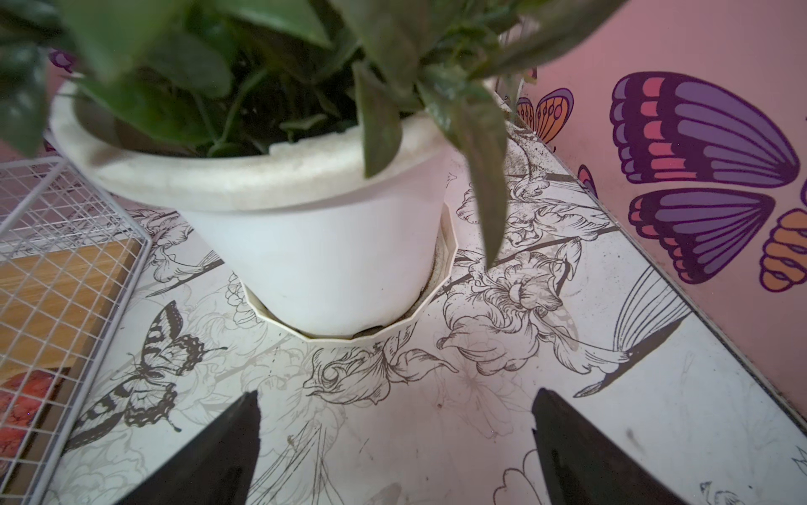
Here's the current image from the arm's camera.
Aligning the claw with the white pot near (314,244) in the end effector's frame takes 0.03m to the left and 0.04m up.
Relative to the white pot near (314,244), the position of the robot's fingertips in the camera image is lower.
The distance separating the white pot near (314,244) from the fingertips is 0.06m.
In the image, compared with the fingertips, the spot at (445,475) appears lower.
